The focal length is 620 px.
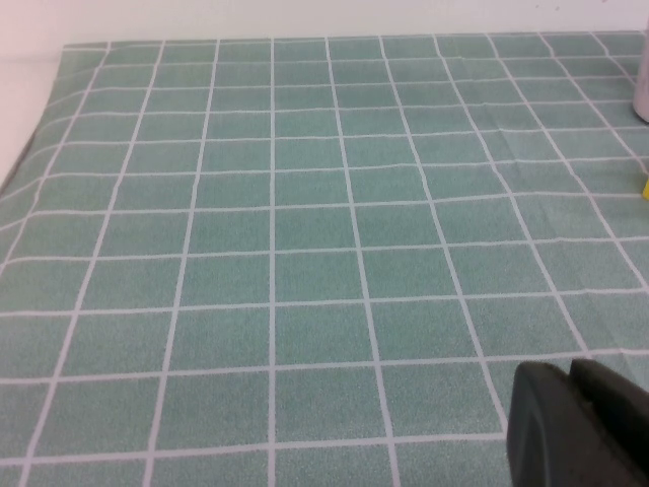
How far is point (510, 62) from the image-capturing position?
534 millimetres

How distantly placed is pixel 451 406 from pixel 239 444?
0.298 ft

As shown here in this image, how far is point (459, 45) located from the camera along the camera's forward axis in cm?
56.1

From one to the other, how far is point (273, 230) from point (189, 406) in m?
0.12

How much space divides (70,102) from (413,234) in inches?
11.67

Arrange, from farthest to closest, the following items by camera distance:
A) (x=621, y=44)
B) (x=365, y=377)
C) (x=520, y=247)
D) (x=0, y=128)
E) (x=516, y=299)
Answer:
(x=621, y=44) → (x=0, y=128) → (x=520, y=247) → (x=516, y=299) → (x=365, y=377)

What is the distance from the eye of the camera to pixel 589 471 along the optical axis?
77 millimetres

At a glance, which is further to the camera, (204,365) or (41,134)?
(41,134)

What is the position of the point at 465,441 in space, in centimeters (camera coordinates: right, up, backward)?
(5.7, -7.8, -25.3)

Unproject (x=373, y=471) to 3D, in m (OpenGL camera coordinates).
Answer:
(0.018, -0.087, -0.243)

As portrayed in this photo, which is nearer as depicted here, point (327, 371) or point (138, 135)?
point (327, 371)

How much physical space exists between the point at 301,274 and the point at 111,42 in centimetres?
36.1

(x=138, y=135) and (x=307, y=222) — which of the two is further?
(x=138, y=135)

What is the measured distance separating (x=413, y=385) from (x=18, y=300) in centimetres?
20.0

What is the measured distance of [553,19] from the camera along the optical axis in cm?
58.0

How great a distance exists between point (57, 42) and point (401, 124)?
13.26 inches

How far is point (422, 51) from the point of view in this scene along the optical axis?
551mm

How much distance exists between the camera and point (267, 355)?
0.29 meters

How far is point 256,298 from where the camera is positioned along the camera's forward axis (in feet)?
1.03

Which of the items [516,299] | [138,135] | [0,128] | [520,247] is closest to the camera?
[516,299]

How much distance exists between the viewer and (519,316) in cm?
30.7

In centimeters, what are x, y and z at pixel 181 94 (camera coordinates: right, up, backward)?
(-11.4, 12.3, -48.8)

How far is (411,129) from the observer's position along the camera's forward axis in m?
0.45
